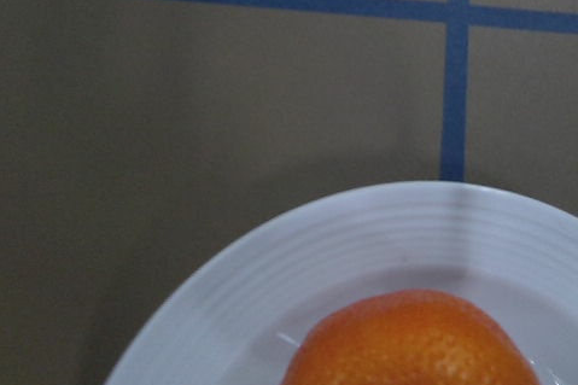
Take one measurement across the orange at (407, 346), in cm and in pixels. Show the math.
Physical size ≈ 5.6 cm
Opposite edges: (302, 346), (514, 346)
Size in pixels = 514 − 302 = 212 px
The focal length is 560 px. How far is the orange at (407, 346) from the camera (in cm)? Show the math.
Distance = focal length × physical size / size in pixels = 560 × 5.6 / 212 = 14.8 cm
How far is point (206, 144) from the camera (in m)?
0.23
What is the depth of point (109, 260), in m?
0.21
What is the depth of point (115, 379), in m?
0.17
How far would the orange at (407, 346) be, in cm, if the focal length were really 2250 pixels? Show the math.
Distance = focal length × physical size / size in pixels = 2250 × 5.6 / 212 = 59.4 cm
